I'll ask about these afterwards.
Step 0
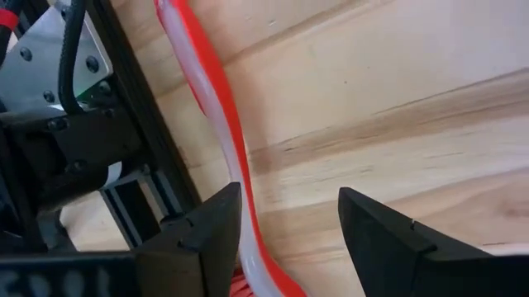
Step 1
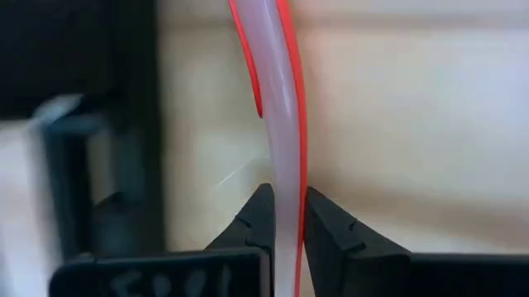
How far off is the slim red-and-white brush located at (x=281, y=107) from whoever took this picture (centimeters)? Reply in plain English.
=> 12.1 cm from the camera.
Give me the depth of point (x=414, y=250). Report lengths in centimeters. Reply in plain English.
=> Estimated at 12.9 cm.
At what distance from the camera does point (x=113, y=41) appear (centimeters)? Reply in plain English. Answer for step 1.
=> Depth: 12.1 cm.
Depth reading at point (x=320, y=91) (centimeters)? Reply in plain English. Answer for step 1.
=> Depth: 12.2 cm.
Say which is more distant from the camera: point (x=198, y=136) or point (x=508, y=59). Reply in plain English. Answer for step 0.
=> Point (x=198, y=136) lies farther out.
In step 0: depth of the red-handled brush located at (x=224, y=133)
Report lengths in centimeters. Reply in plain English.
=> Roughly 17.9 cm.
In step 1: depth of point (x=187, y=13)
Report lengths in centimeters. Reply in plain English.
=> Estimated at 13.1 cm.
